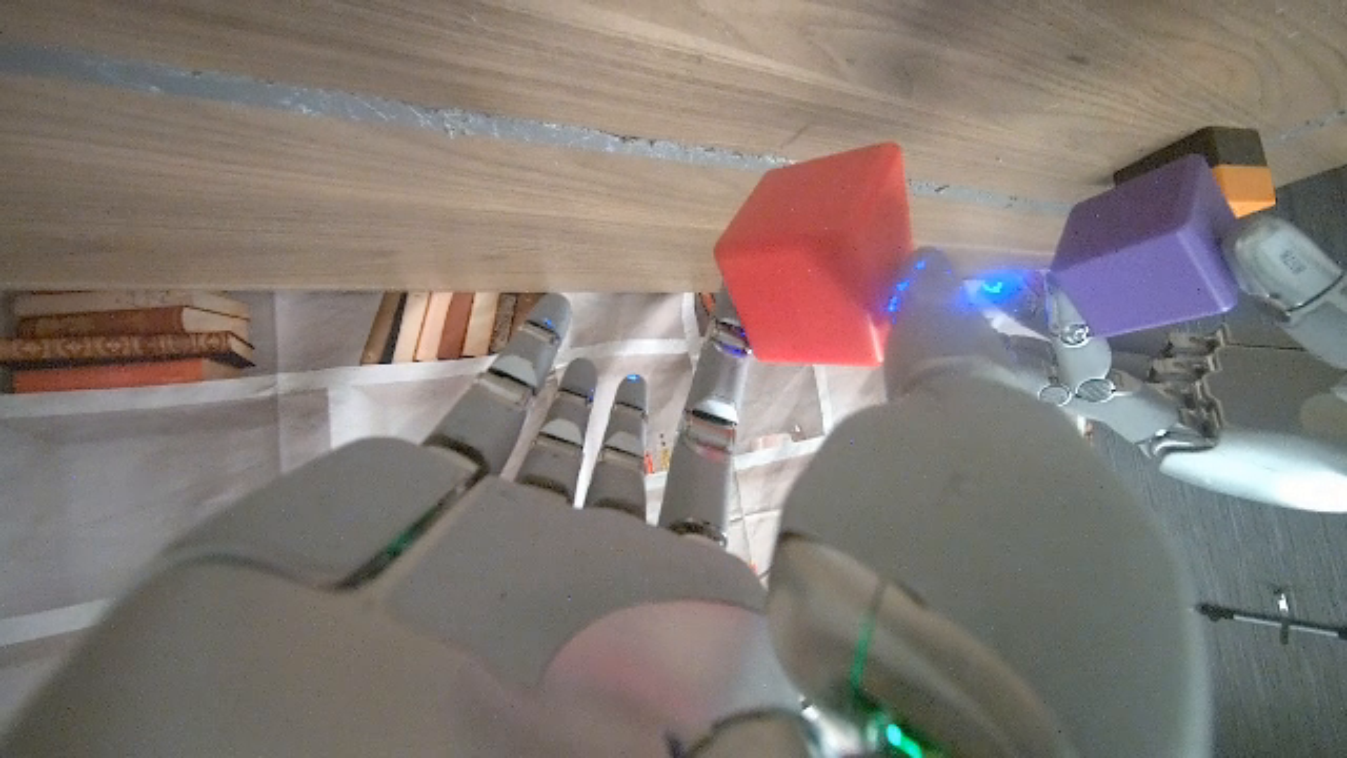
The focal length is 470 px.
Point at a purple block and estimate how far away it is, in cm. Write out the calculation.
Position in the image: (1139, 264)
Edge pixels: (1119, 187), (1176, 322)
Size in the image = sqrt((1176 - 1119)**2 + (322 - 187)**2) = 147 px
True size ~ 5.3 cm
Depth = focal length * true size / size in the image = 470 * 5.3 / 147 = 16.9 cm
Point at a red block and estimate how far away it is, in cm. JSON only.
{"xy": [815, 241], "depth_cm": 11.1}
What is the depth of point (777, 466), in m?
0.602
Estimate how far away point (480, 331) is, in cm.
49.4
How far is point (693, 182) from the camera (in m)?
0.345
